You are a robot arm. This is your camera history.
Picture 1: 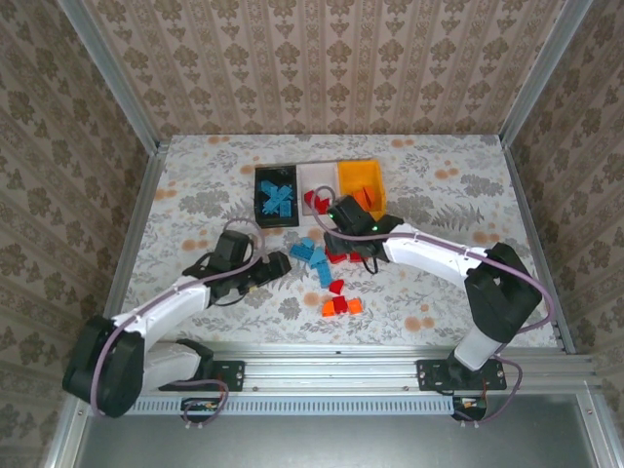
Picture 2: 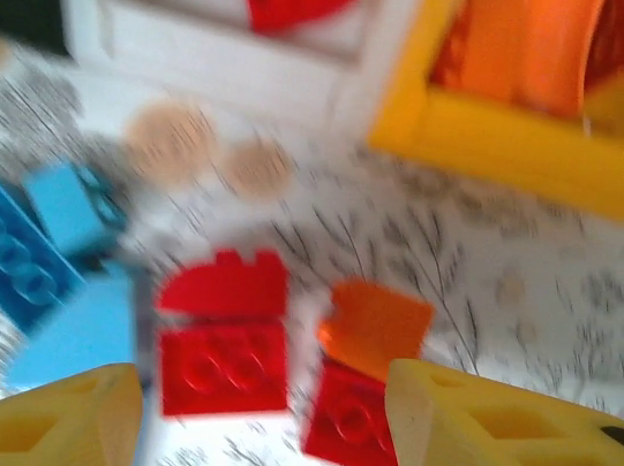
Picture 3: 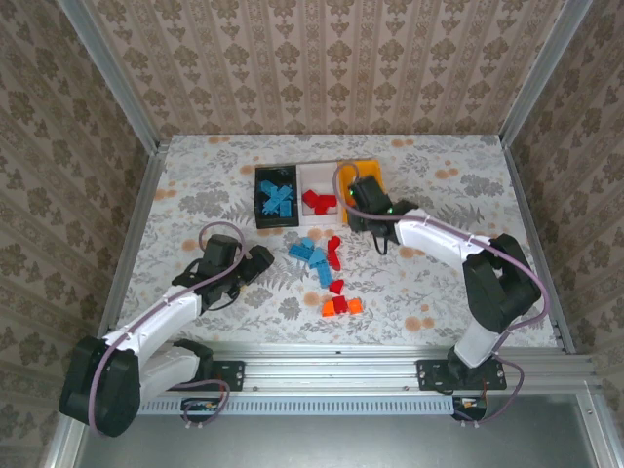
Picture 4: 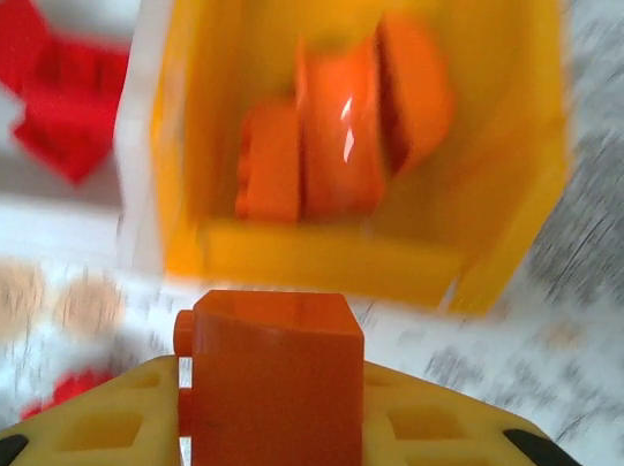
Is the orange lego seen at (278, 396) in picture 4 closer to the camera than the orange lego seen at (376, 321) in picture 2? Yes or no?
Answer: Yes.
